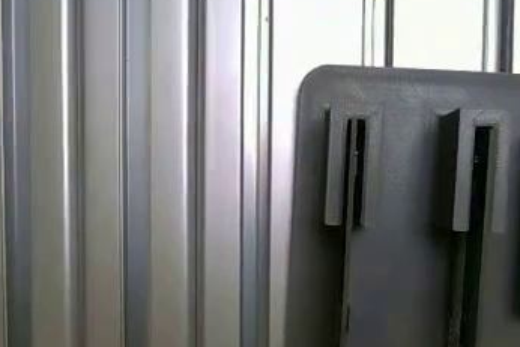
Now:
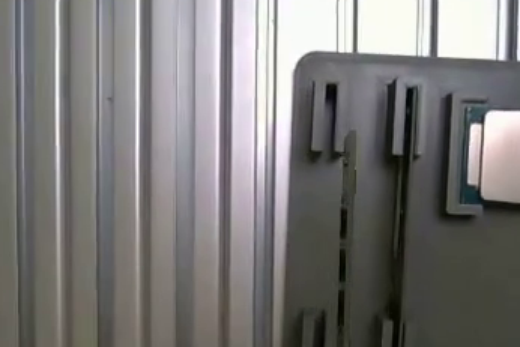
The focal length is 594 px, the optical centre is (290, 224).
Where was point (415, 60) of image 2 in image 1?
[484, 79]
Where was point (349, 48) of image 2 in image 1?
[380, 53]
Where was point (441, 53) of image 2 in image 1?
[519, 61]
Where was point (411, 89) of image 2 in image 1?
[481, 129]
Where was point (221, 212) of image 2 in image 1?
[190, 302]
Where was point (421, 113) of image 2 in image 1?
[498, 168]
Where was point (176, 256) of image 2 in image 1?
out of view
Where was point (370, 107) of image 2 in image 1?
[414, 149]
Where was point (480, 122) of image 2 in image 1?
out of view
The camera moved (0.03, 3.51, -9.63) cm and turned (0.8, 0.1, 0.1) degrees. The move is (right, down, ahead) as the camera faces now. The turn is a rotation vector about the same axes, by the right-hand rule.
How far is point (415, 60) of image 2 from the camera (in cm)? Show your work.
Match in image 1: (484, 79)
Lens distortion: small
Without the rotation = (484, 79) rotated by (-0.8, -0.1, -0.1) degrees = (482, 88)
Shift in x = 482 - 415 = 67 px
Pixels from centre = 482 - 290 = 192 px
Depth = (focal length × move right - pixels from centre × move ahead) / shift = (594 × 0.03 - 192 × (-9.63)) / 67 = (17.82 - (-1848.96)) / 67 = 1866.78 / 67 = 27.9 cm
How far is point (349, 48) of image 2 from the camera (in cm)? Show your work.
Match in image 1: (380, 53)
Lens distortion: small
Without the rotation = (380, 53) rotated by (-0.8, -0.1, -0.1) degrees = (378, 62)
Shift in x = 378 - 349 = 29 px
Pixels from centre = 378 - 290 = 88 px
Depth = (focal length × move right - pixels from centre × move ahead) / shift = (594 × 0.03 - 88 × (-9.63)) / 29 = (17.82 - (-847.44)) / 29 = 865.26 / 29 = 29.8 cm
